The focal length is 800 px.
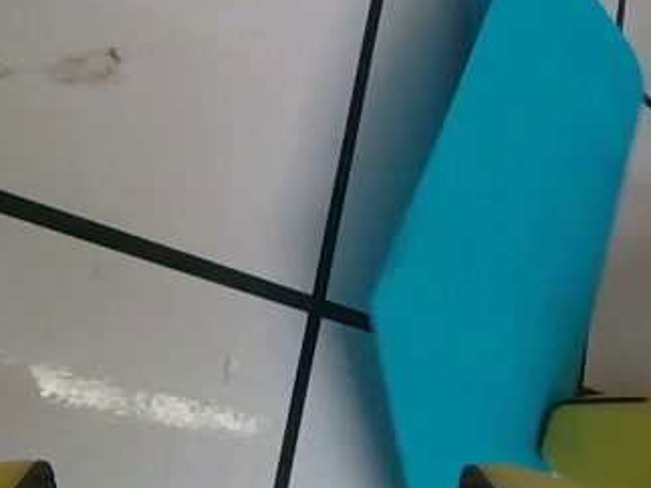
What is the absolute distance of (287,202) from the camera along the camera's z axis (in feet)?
0.57

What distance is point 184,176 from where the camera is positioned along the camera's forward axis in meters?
0.16

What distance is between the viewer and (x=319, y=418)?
17.8 centimetres

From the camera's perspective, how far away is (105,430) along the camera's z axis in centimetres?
14.6

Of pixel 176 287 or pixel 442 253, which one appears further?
pixel 442 253

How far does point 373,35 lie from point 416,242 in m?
0.06

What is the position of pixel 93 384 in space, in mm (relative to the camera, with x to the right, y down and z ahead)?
(-43, 26, 145)

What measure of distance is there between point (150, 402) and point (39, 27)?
0.241 ft

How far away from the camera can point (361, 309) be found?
0.616 ft

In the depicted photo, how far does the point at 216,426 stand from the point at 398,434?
3.9 centimetres

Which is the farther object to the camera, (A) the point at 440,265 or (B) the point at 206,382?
(A) the point at 440,265

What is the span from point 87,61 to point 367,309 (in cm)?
8.5

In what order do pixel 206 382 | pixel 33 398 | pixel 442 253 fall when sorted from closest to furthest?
1. pixel 33 398
2. pixel 206 382
3. pixel 442 253

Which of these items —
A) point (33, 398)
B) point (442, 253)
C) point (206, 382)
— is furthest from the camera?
point (442, 253)

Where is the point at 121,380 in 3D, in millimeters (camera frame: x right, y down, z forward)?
(-38, 26, 148)

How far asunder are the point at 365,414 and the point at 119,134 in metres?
0.09

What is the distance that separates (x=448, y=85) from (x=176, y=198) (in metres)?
0.09

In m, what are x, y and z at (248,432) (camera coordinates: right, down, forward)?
(-0.016, 0.039, 0.166)

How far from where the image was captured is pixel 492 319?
0.20 meters

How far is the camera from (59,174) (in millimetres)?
142

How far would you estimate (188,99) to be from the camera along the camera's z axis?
0.16 metres

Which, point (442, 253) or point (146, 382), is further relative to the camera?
point (442, 253)

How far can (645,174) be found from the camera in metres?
0.27
